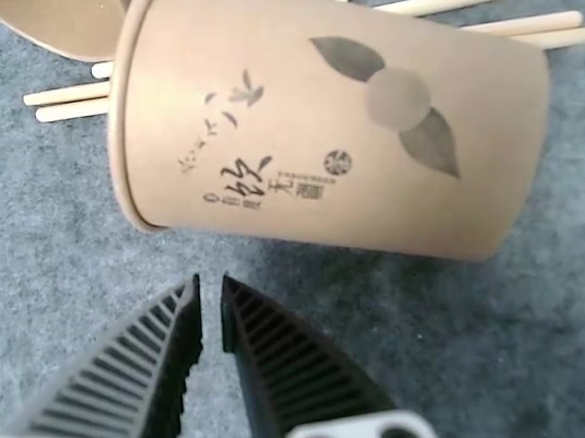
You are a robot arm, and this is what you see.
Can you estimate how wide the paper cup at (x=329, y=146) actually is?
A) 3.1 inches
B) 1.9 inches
B) 1.9 inches
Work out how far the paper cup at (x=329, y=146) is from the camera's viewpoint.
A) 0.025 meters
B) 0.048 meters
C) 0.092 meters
C) 0.092 meters
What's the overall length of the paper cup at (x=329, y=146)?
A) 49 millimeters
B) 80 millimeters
B) 80 millimeters
